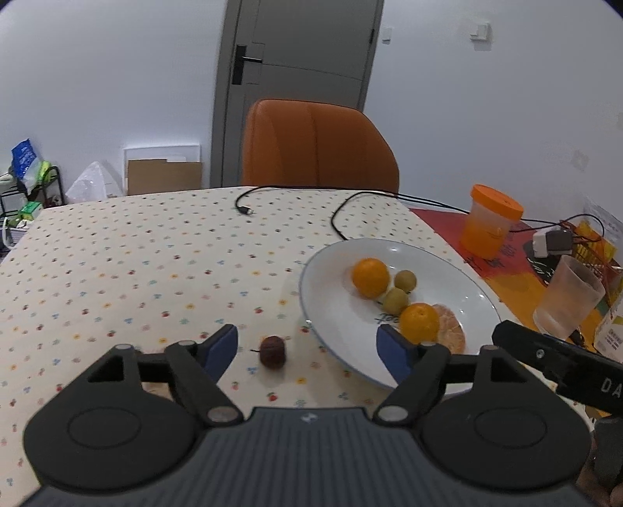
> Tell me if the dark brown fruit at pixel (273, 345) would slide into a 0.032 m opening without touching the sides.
Yes
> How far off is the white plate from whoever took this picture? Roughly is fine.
The distance from the camera to the white plate is 0.26 m.
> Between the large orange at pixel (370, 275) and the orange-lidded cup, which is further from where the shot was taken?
As for the orange-lidded cup and the large orange at pixel (370, 275), the farther away is the orange-lidded cup.
